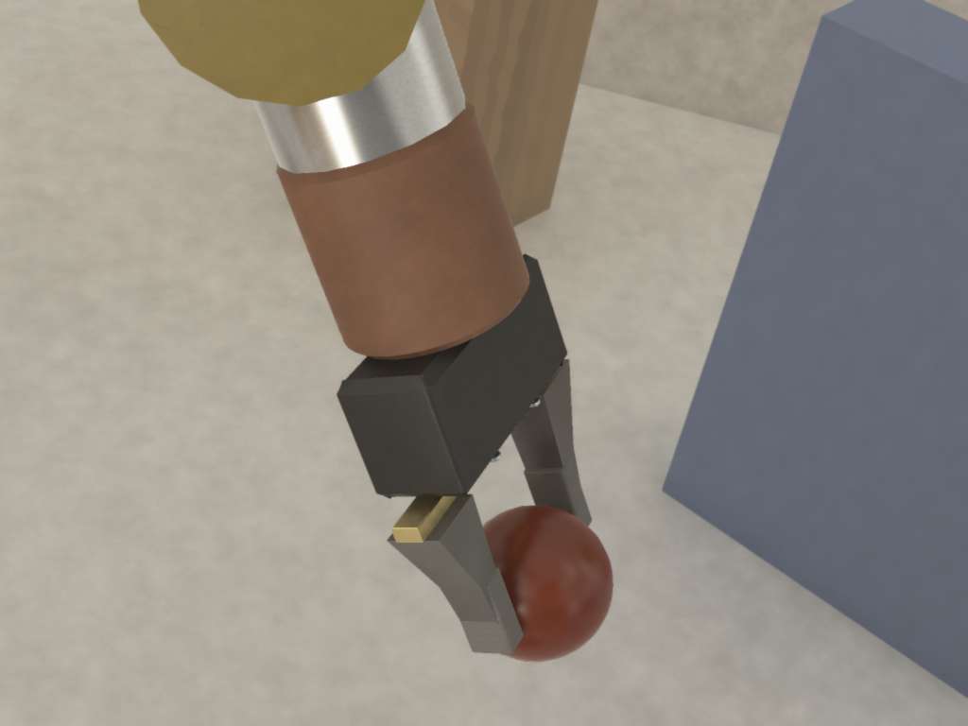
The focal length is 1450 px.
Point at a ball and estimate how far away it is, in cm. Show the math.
Pixel: (551, 579)
Edges: (540, 505), (564, 656)
Apparent size = sqrt((564 - 540)^2 + (656 - 505)^2) = 153 px
Actual size ≈ 5.4 cm
Depth = focal length * actual size / apparent size = 1450 * 5.4 / 153 = 51.2 cm
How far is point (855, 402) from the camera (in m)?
2.204
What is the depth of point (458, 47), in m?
2.646
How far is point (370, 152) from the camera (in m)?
0.427
